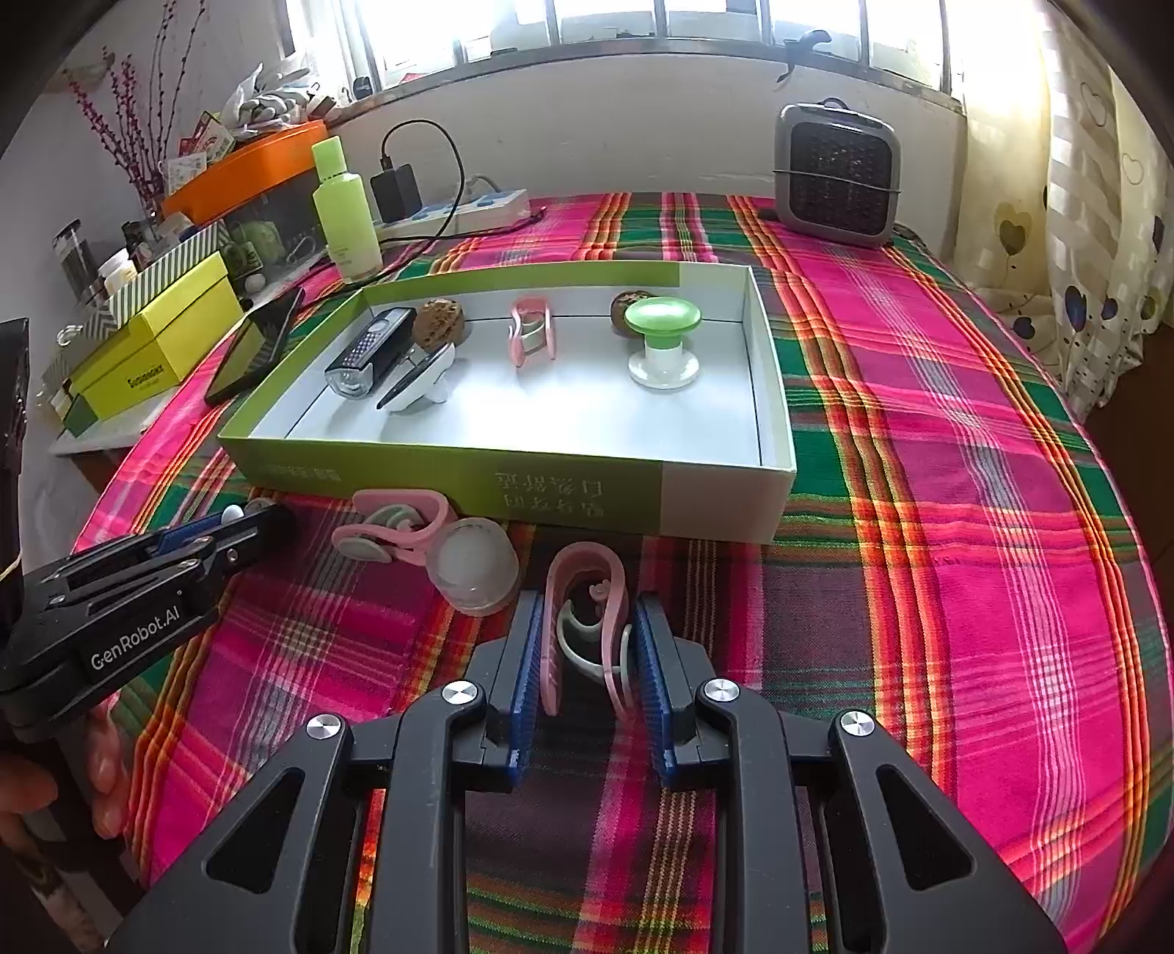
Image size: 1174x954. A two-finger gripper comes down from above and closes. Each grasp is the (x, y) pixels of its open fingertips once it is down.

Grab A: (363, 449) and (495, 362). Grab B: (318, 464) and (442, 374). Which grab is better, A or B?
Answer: A

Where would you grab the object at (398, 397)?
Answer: [[396, 437], [465, 365]]

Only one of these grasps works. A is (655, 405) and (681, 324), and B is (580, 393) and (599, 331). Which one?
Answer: A

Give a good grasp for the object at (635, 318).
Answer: [[605, 359], [721, 360]]

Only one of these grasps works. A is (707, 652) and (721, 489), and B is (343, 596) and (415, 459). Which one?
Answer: B

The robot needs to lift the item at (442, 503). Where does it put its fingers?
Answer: [[731, 448], [803, 456]]

